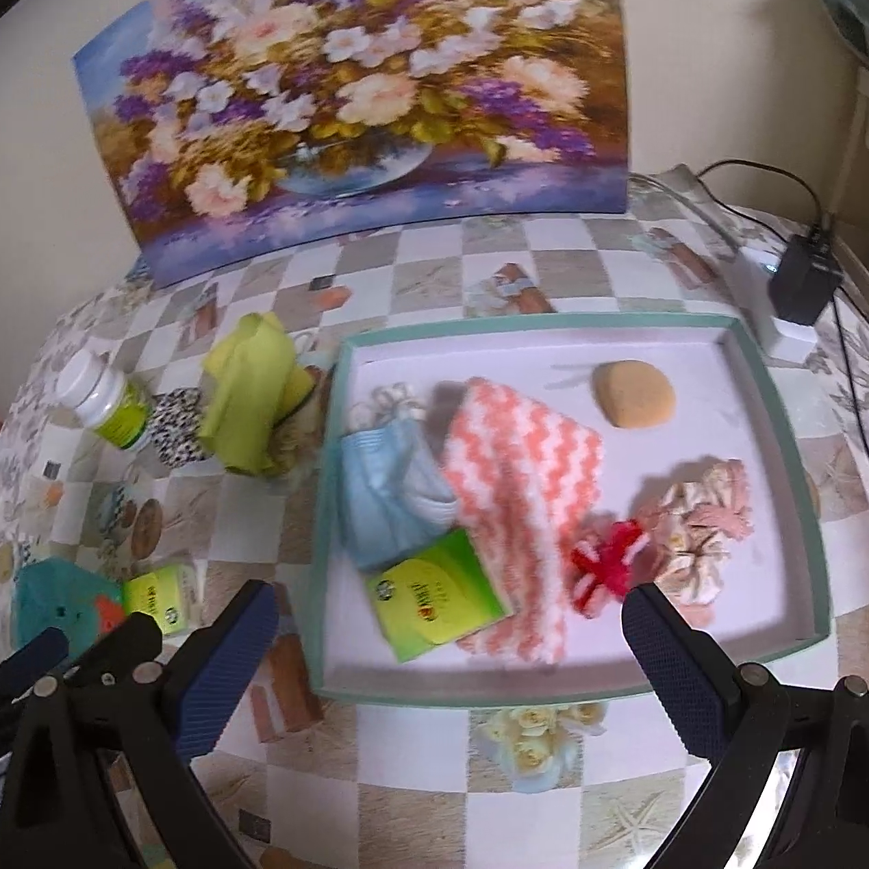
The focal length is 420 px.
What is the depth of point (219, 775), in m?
0.188
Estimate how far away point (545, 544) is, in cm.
18.9
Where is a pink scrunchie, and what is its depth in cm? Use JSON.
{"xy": [706, 519], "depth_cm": 19.0}
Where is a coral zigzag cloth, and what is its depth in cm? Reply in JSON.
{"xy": [527, 472], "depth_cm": 19.7}
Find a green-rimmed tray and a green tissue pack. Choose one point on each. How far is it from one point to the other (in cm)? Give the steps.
Green-rimmed tray: pixel (774, 417), depth: about 21.9 cm
Green tissue pack: pixel (432, 601), depth: about 19.4 cm
Offset across the image: about 24.7 cm
Depth offset = 21.9 - 19.4 = 2.5 cm
Straight-line distance = sqrt(offset across the image^2 + depth offset^2) = sqrt(24.7^2 + 2.5^2) = 24.8 cm
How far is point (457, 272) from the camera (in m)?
0.339
